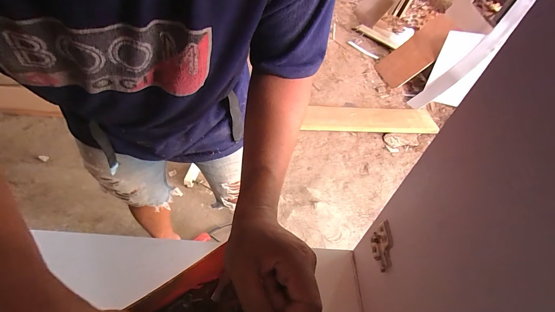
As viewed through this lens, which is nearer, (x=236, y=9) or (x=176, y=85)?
(x=236, y=9)

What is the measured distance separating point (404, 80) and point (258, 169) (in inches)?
100.82

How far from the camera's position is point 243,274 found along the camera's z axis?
0.247 m

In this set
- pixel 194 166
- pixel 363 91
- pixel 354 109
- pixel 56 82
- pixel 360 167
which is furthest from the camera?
pixel 363 91

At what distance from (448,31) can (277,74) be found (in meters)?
2.460

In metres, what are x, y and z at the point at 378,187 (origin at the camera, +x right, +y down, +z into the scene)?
(0.631, 0.197, 1.647)

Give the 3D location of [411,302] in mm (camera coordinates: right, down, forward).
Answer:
(148, 162, 292)

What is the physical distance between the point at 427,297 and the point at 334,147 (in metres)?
1.631

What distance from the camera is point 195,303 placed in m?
0.343

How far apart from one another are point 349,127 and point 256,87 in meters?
1.762

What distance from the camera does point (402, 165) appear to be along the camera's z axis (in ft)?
5.981

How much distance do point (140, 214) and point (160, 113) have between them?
2.247 feet

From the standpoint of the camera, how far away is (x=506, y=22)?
6.223 feet

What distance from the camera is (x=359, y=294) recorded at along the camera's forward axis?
36.9cm

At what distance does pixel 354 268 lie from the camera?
39.2cm

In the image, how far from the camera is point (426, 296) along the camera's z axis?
0.894 ft

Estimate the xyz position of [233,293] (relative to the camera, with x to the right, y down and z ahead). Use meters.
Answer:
(-0.058, 0.182, 0.346)

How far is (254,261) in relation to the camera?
0.246 m

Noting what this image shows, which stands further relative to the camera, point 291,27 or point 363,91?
point 363,91

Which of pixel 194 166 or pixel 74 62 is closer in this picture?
pixel 74 62

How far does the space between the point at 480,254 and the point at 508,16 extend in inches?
97.04

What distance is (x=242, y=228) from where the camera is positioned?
0.897ft

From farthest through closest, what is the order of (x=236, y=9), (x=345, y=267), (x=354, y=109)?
(x=354, y=109), (x=345, y=267), (x=236, y=9)
